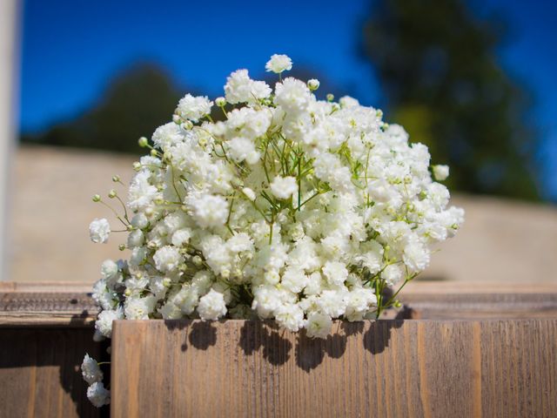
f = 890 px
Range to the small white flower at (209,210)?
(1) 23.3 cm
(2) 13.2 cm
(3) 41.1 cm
1
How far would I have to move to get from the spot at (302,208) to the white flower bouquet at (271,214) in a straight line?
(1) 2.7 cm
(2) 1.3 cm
2
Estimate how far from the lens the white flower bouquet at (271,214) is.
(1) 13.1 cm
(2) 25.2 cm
2
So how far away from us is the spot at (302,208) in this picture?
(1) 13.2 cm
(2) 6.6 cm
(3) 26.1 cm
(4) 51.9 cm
3
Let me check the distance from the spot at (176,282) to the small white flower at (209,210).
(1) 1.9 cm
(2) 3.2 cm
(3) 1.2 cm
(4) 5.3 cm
2
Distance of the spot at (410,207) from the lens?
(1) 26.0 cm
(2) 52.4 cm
1
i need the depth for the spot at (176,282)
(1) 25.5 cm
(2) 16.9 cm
1
